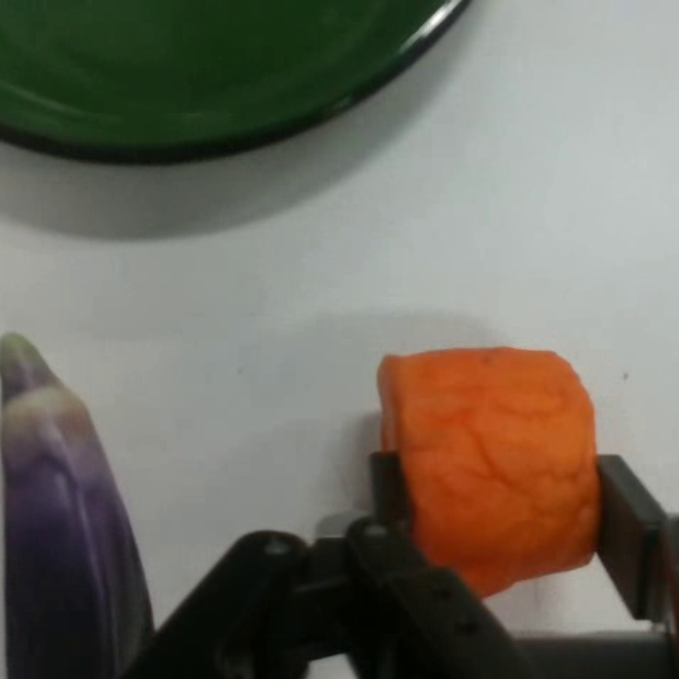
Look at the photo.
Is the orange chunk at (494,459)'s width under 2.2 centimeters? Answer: no
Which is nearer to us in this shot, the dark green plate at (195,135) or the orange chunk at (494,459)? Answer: the orange chunk
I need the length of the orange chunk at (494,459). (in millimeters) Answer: approximately 54 millimeters
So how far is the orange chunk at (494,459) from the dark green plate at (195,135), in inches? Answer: approximately 5 inches
